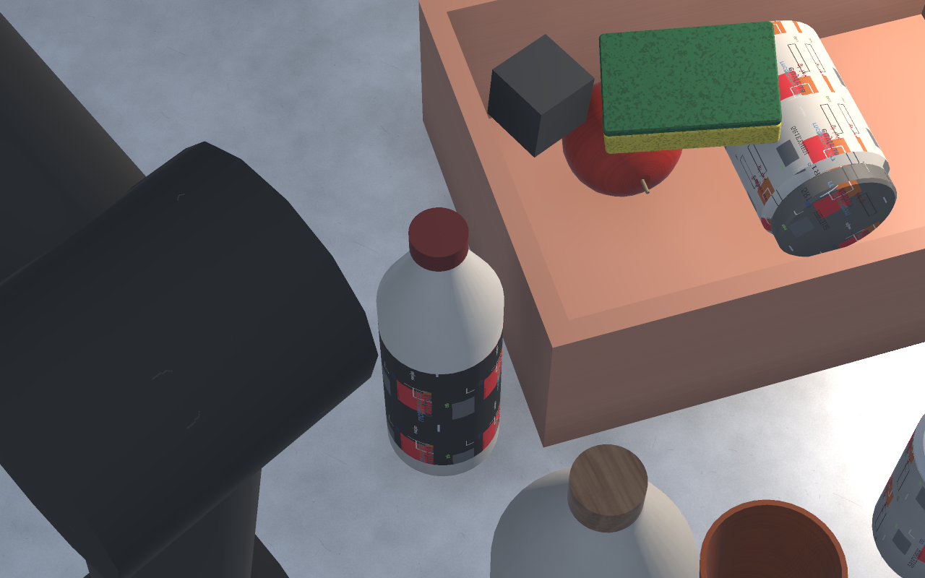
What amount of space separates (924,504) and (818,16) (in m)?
0.40

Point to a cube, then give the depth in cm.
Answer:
[540,95], 96.1 cm

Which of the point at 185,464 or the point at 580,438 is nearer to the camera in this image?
the point at 185,464

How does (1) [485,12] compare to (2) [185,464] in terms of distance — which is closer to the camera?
(2) [185,464]

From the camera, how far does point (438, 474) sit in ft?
3.12

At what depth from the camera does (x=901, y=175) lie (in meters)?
1.07

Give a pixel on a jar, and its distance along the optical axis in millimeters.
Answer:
[815,156], 972 millimeters

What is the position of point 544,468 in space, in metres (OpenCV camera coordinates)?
(0.049, 0.107, 0.957)

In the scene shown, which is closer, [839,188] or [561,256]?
[839,188]

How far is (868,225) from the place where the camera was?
1.01 m

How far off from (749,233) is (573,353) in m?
0.22

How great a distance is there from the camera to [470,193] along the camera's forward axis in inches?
38.85

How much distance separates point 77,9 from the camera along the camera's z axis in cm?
115.1

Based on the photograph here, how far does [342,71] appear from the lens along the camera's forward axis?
1.12 m

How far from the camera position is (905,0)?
1124mm

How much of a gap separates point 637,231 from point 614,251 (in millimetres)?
22

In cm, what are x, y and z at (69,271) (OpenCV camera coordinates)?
(-9.6, -0.4, 39.3)

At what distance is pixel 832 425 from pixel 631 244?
0.17 m

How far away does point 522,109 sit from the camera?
0.97m
